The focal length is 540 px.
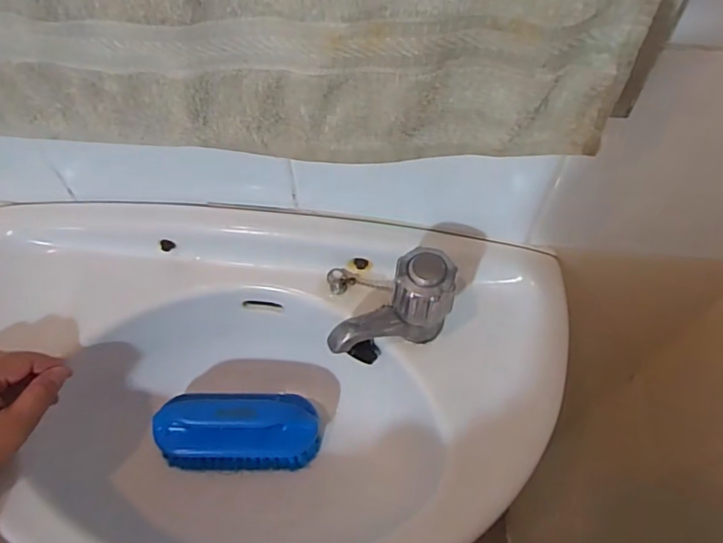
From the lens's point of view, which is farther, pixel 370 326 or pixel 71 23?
pixel 370 326

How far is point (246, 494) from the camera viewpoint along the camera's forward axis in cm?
50.6

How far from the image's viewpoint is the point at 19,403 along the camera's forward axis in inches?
15.63

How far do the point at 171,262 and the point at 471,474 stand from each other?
0.998ft

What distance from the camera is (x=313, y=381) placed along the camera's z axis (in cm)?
55.8

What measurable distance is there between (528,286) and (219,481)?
1.097 ft

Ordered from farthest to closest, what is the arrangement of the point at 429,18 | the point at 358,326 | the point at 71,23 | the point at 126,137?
the point at 358,326
the point at 126,137
the point at 71,23
the point at 429,18

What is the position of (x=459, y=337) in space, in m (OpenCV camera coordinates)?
(0.082, 0.055, 0.449)

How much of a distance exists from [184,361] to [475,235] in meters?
0.31

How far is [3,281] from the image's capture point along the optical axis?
1.543 ft

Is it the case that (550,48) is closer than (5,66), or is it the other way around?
(550,48)

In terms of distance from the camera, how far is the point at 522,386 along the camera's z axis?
41.6 cm

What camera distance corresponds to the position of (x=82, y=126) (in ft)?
1.13

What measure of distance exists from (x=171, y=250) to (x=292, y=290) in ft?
0.37

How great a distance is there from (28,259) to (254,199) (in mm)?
201

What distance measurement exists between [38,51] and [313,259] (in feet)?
0.83

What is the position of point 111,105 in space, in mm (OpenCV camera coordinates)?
(-149, -99, 322)

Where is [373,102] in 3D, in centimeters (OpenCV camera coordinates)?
(0.6, -9.2, 29.6)

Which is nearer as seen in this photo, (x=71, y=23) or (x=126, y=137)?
(x=71, y=23)

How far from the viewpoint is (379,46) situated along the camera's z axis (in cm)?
26.9

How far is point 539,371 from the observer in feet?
1.38

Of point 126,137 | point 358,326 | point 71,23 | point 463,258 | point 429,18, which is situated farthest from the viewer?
point 463,258

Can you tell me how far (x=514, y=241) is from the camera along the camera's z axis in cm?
46.1
